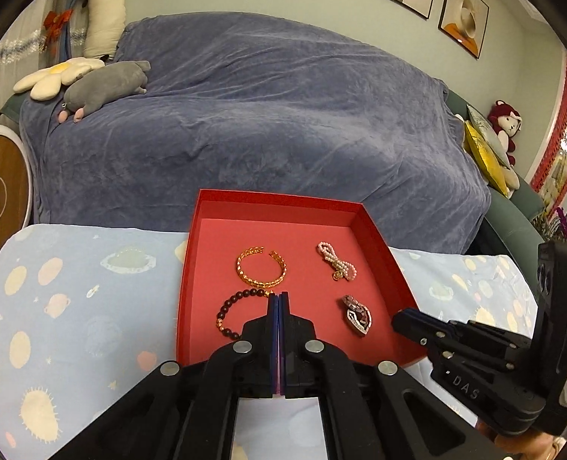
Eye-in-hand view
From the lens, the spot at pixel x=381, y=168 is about 29 in away.
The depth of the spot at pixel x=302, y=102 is 36 in.
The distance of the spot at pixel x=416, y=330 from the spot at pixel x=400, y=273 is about 5 in.
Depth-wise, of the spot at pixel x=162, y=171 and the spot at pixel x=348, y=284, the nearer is the spot at pixel x=348, y=284.
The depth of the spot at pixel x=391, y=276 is 11 in.
